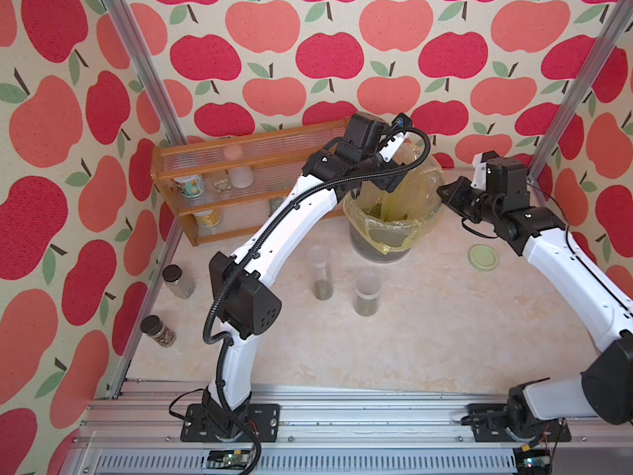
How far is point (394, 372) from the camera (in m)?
0.821
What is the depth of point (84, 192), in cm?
74.5
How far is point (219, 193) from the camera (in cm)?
97.0
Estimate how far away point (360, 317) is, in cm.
90.7
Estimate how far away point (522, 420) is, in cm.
66.8
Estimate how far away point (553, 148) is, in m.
1.151
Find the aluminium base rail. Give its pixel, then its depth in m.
(362, 438), 0.742 m
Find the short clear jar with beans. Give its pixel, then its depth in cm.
(369, 283), 83.3 cm
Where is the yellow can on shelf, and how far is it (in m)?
(210, 218), 1.039 m
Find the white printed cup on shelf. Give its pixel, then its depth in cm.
(191, 186), 93.0 cm
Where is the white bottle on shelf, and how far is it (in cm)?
(242, 177), 96.8 cm
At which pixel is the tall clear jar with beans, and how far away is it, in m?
(324, 286), 0.932 m
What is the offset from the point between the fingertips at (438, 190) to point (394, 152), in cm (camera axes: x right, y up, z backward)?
-11.9, 7.2, 12.2
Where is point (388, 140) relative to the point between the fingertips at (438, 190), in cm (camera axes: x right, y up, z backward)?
-13.3, 9.2, 13.9
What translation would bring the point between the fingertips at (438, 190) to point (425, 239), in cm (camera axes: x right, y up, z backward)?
2.3, -13.7, -22.8
